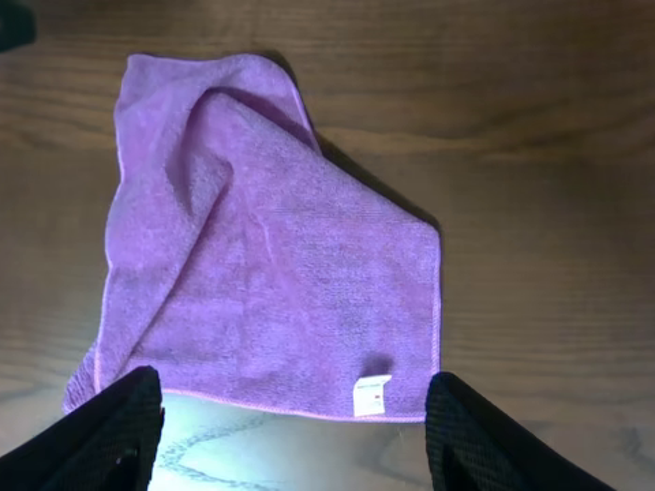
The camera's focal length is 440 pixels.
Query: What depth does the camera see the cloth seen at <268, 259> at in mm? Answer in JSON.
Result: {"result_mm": 309}
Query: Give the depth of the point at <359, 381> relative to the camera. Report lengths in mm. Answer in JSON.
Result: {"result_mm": 301}
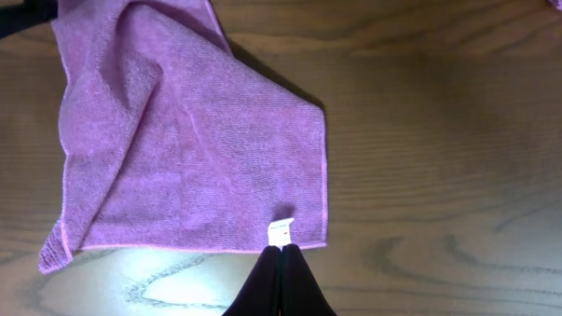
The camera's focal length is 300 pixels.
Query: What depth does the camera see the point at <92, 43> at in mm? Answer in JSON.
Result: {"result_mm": 226}
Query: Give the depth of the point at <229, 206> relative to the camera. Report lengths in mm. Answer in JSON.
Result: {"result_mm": 280}
